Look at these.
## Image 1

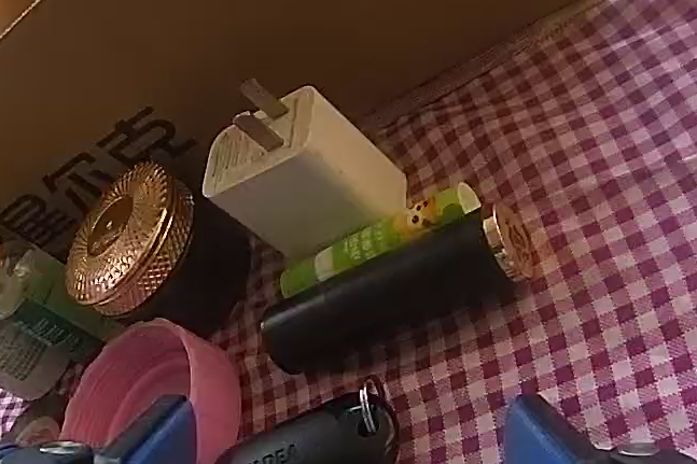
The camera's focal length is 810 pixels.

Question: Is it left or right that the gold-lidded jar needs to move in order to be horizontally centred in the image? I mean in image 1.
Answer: right

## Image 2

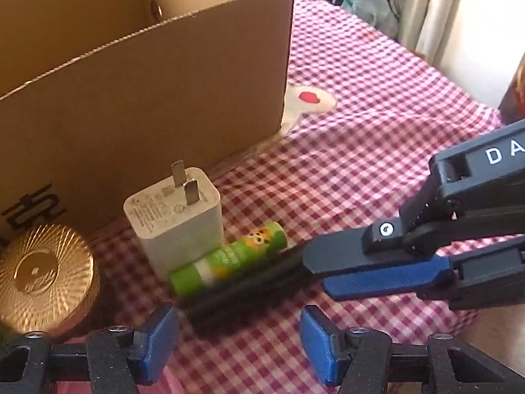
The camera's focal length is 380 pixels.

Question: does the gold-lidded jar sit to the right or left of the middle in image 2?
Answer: left

